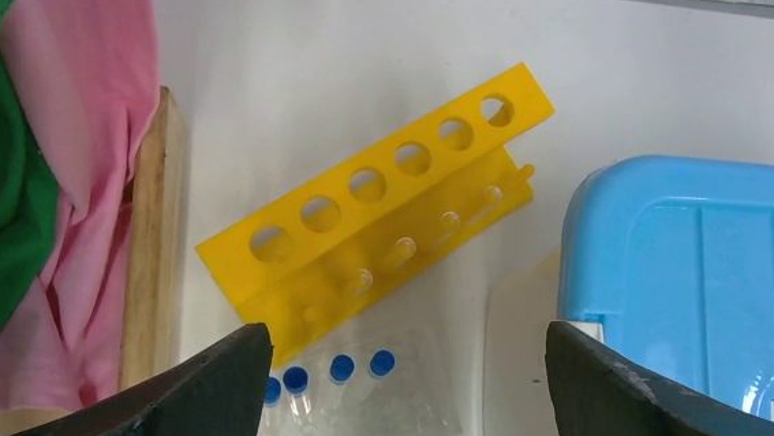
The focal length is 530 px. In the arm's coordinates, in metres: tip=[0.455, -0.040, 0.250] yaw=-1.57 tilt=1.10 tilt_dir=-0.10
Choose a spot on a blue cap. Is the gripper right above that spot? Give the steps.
Blue cap: pixel (382, 362)
Spot straight below the gripper: (356, 357)
Error right in the image: about 0.015 m
Error up in the image: about -0.003 m
Image right, in the arm's axes = (cos(yaw), sin(yaw)) = (cos(-1.57), sin(-1.57)) = (0.001, -1.000)
Image up, in the arm's axes = (-sin(yaw), cos(yaw)) = (1.000, 0.001)
Move = error right * image right + error up * image up = 0.015 * (0.001, -1.000) + (-0.003) * (1.000, 0.001) = (-0.003, -0.015) m
New position = tip + move = (0.455, -0.040) + (-0.003, -0.015) = (0.452, -0.055) m
Length of the move = sqrt((-0.003)^2 + (-0.015)^2) = 0.015 m
Lined up (within 0.02 m)? 0.015 < 0.02, so yes
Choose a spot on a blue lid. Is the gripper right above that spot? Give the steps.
Blue lid: pixel (294, 376)
Spot straight below the gripper: (356, 357)
Error right in the image: about -0.033 m
Error up in the image: about -0.011 m
Image right, in the arm's axes = (cos(yaw), sin(yaw)) = (cos(-1.57), sin(-1.57)) = (0.001, -1.000)
Image up, in the arm's axes = (-sin(yaw), cos(yaw)) = (1.000, 0.001)
Move = error right * image right + error up * image up = -0.033 * (0.001, -1.000) + (-0.011) * (1.000, 0.001) = (-0.011, 0.033) m
New position = tip + move = (0.455, -0.040) + (-0.011, 0.033) = (0.444, -0.007) m
Length of the move = sqrt((-0.011)^2 + 0.033^2) = 0.035 m
Lined up (within 0.02 m)? 0.035 >= 0.02, so no
